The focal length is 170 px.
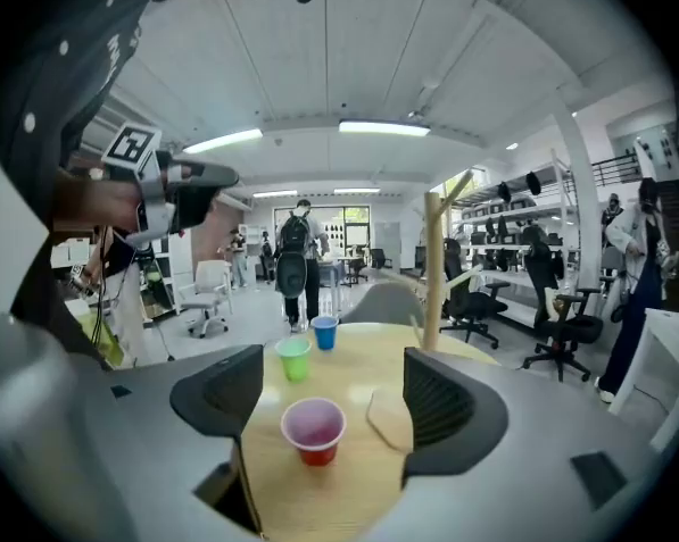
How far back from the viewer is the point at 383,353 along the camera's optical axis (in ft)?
1.356

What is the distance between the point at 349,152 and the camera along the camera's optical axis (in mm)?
3050

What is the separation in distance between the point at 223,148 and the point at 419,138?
3554mm

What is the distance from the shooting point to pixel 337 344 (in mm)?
465

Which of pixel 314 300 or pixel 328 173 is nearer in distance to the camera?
pixel 314 300

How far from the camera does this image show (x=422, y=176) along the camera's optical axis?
3867 mm

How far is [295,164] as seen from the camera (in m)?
3.373

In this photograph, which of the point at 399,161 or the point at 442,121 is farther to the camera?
the point at 399,161

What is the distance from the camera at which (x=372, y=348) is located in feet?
1.454

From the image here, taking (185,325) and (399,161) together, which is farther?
(399,161)

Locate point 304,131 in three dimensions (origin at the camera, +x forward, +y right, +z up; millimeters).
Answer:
(2149, -521, 2142)

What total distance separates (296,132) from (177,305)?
3.467m

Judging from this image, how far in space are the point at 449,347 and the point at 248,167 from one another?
177.47 inches

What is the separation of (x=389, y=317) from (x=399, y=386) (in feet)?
2.180

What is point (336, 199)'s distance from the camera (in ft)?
16.531

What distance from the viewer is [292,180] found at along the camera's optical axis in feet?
12.452

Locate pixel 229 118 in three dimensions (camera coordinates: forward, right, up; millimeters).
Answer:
(1653, -1545, 2157)
